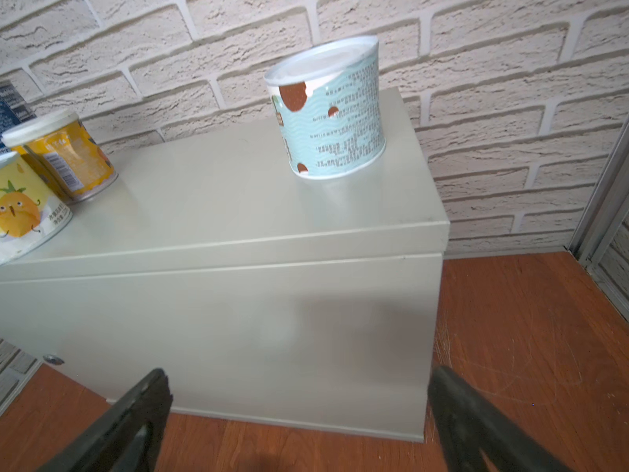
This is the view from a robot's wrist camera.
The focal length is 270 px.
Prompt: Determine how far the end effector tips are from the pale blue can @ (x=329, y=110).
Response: 13.2 cm

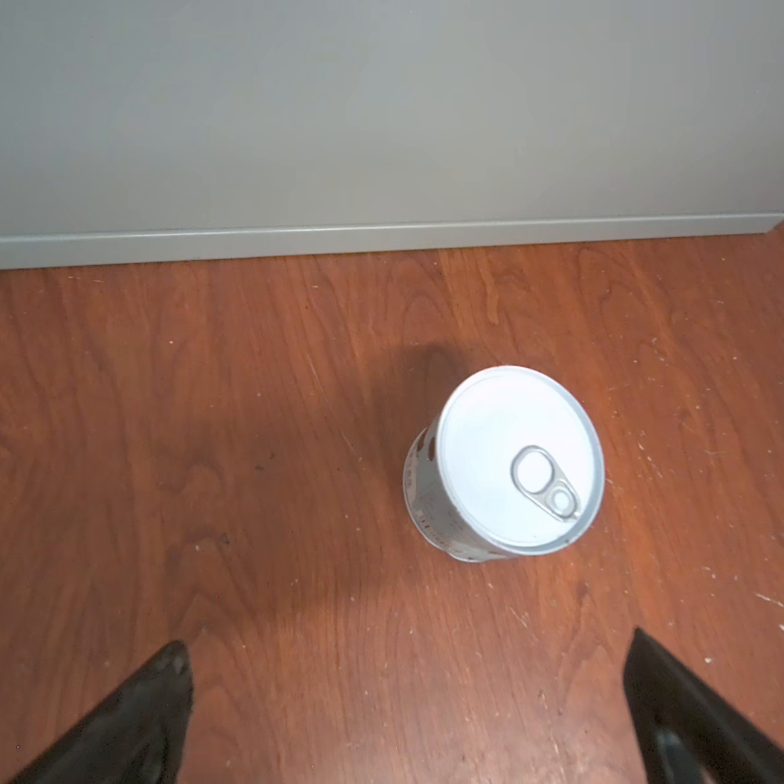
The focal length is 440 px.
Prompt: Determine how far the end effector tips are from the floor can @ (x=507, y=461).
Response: 10.3 cm

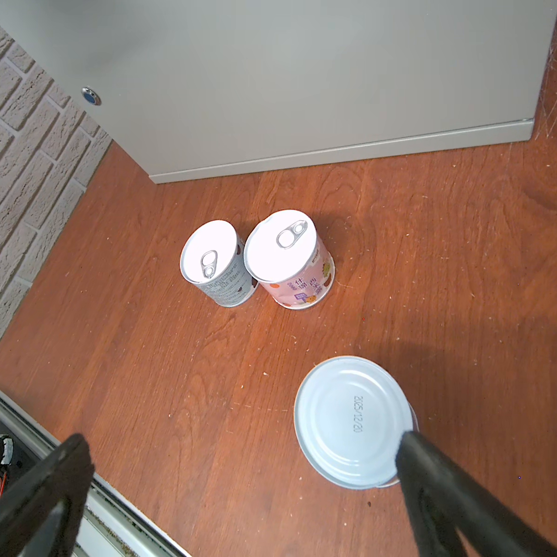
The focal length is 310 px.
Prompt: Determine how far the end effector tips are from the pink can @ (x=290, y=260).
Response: 20.6 cm

